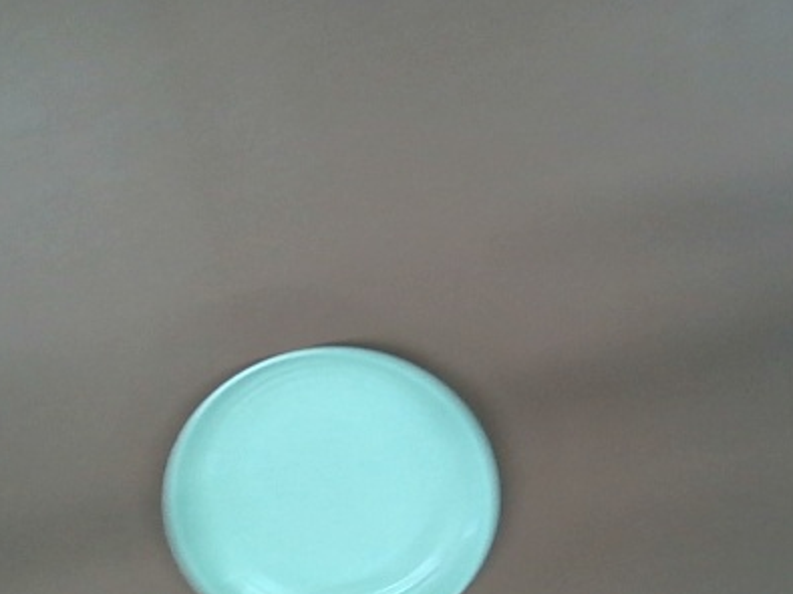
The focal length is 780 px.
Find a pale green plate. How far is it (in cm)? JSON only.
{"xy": [331, 480], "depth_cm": 48.6}
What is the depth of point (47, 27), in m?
0.41
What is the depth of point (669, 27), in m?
0.41
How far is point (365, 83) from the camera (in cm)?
41.9
